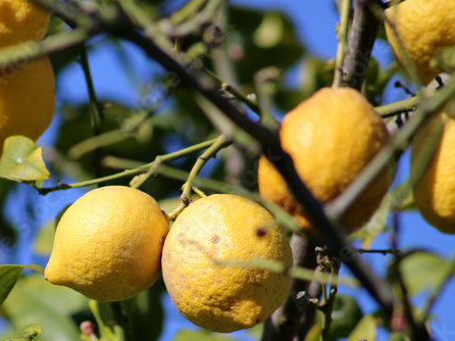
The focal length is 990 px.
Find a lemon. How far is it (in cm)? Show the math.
Location: (330, 154)
Endpoints: (303, 229), (353, 89)
Size in the image = sqrt((353 - 303)^2 + (229 - 89)^2) = 149 px
Real size ≈ 6.8 cm
Depth = focal length * real size / size in the image = 990 * 6.8 / 149 = 45.2 cm
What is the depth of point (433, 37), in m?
0.571
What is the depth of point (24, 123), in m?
0.645
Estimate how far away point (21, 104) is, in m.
0.636
